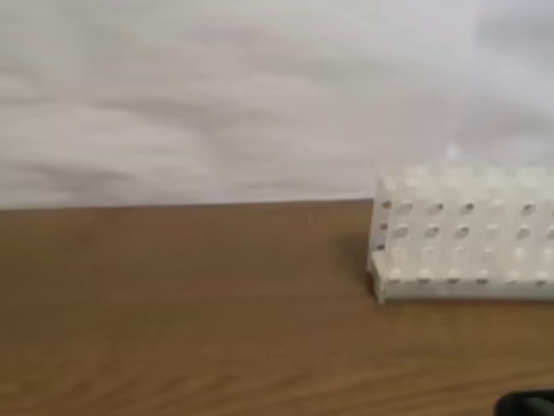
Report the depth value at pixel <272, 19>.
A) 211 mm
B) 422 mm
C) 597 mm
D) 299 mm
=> C
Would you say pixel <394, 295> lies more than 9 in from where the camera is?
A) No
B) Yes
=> B
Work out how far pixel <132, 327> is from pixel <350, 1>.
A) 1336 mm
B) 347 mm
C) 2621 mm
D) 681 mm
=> B
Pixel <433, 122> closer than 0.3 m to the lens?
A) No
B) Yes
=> A
